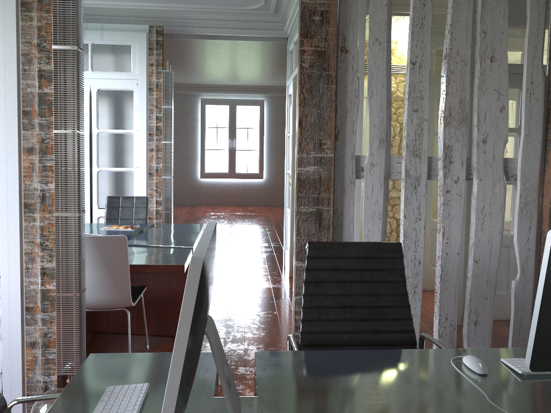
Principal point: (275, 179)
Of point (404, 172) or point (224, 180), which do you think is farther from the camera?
point (224, 180)

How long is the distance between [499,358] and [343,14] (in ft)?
5.33

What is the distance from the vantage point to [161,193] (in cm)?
544

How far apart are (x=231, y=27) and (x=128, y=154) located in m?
1.95

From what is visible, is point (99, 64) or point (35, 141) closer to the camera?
point (35, 141)

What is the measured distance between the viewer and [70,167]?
7.52ft

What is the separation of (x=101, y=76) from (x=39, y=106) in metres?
3.24

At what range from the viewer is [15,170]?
2301 mm

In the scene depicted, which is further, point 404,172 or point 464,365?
point 404,172

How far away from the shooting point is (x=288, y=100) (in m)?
5.61

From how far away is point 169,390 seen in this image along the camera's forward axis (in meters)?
0.86

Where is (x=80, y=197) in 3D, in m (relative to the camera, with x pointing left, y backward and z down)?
(0.96, -2.36, 0.09)

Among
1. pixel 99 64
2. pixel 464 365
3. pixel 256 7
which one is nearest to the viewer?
pixel 464 365

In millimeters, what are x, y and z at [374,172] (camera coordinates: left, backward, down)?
(-491, -2367, -35)

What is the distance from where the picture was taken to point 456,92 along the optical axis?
2.37 m

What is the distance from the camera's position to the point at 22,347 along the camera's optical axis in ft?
7.76

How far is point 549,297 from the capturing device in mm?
1279

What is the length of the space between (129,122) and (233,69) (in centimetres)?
407

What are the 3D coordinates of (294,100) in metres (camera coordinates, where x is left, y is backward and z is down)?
(-0.20, -5.20, -0.86)

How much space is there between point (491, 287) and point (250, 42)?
5457mm

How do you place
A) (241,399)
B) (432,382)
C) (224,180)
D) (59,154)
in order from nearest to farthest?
1. (241,399)
2. (432,382)
3. (59,154)
4. (224,180)

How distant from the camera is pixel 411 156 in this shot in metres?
2.38

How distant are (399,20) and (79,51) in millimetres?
4418
